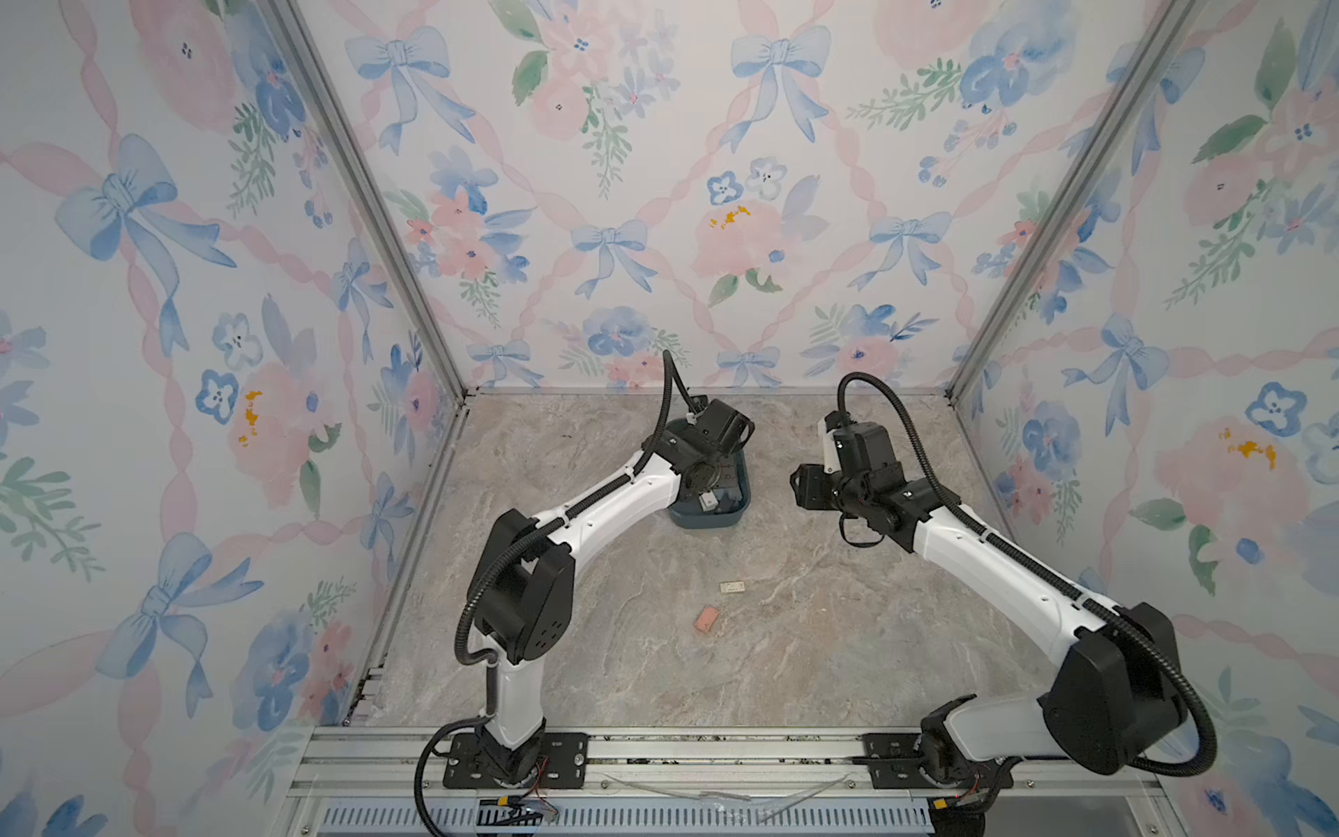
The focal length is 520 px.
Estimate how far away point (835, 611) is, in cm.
89.8
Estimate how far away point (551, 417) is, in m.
1.18
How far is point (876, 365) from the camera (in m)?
1.21
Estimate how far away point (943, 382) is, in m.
1.25
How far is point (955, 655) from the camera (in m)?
0.85
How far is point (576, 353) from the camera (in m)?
1.18
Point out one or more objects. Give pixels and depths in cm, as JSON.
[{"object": "pink eraser", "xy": [708, 614], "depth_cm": 88.9}]
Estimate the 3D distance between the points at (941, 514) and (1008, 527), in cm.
62.5
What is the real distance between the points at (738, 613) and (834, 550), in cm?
22.3
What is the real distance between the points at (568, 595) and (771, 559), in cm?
54.2
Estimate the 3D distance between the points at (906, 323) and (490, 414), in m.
0.94
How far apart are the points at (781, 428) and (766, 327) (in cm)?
22.4
